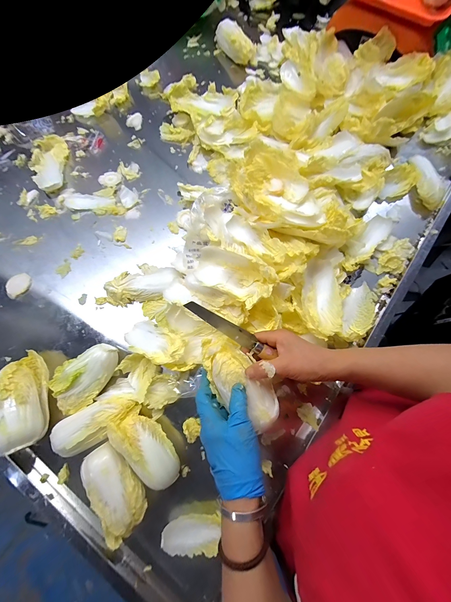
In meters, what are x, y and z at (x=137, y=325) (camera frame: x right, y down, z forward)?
(-0.159, 0.045, 0.424)

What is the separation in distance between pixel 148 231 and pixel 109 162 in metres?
0.21

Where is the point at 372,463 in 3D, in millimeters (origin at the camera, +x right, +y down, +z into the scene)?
(121, 134, 192)

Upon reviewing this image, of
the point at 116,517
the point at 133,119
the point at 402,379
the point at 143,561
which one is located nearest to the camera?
the point at 402,379

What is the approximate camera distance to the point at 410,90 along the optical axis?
1.537ft

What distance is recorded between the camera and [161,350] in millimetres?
395

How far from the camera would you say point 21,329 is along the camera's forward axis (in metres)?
0.44

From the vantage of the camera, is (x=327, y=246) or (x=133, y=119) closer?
(x=327, y=246)

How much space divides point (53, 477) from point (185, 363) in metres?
0.28

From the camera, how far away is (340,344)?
1.343 feet

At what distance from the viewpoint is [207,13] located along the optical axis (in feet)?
2.01

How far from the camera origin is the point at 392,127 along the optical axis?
47.0 cm

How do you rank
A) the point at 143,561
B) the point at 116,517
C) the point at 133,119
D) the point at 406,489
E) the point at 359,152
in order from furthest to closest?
the point at 133,119
the point at 359,152
the point at 143,561
the point at 116,517
the point at 406,489

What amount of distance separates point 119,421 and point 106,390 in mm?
67

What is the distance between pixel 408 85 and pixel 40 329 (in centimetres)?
87.7

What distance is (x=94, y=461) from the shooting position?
33.1 centimetres

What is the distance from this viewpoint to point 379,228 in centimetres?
44.2

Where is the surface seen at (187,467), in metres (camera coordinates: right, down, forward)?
(-0.060, 0.261, 0.367)

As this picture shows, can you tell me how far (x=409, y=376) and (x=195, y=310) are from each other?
271 mm

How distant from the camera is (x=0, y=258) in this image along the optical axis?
471mm

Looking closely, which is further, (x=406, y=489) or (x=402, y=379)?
(x=402, y=379)

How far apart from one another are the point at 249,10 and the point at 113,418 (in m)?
1.05

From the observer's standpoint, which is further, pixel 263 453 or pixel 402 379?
pixel 263 453
